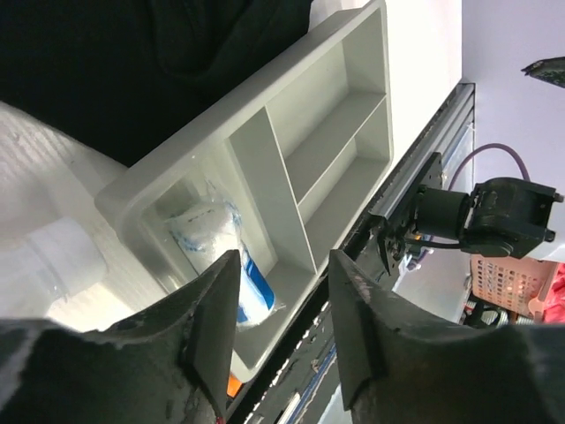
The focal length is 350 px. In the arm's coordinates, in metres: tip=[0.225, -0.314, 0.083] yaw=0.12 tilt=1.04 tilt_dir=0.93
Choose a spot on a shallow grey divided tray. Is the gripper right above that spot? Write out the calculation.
Shallow grey divided tray: pixel (297, 146)
Going straight down, the gripper lands at: (235, 242)
Gap right in the picture ≈ 0.092 m
Gap up in the picture ≈ 0.043 m
Picture right, in the arm's axes = (cos(yaw), sin(yaw)) = (cos(0.12), sin(0.12)) = (0.993, 0.120)
Picture up, in the arm's axes = (-sin(yaw), cos(yaw)) = (-0.120, 0.993)
Move = gap right × picture right + gap up × picture up = 0.092 × (0.993, 0.120) + 0.043 × (-0.120, 0.993) = (0.086, 0.054) m
New position = tip + move = (0.225, -0.314) + (0.086, 0.054) = (0.311, -0.260) m
Distance to move = √(0.086² + 0.054²) = 0.102 m
Lined up (within 0.02 m)? 0.102 ≥ 0.02, so no
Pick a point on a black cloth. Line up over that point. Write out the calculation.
Black cloth: pixel (116, 72)
Going straight down, the gripper lands at: (235, 242)
Gap right in the picture ≈ -0.038 m
Gap up in the picture ≈ 0.076 m
Picture right, in the arm's axes = (cos(yaw), sin(yaw)) = (cos(0.12), sin(0.12)) = (0.993, 0.120)
Picture up, in the arm's axes = (-sin(yaw), cos(yaw)) = (-0.120, 0.993)
Move = gap right × picture right + gap up × picture up = -0.038 × (0.993, 0.120) + 0.076 × (-0.120, 0.993) = (-0.047, 0.071) m
New position = tip + move = (0.225, -0.314) + (-0.047, 0.071) = (0.178, -0.243) m
Distance to move = √((-0.047)² + 0.071²) = 0.085 m
Lined up to begin with (within 0.02 m)? 0.085 ≥ 0.02, so no
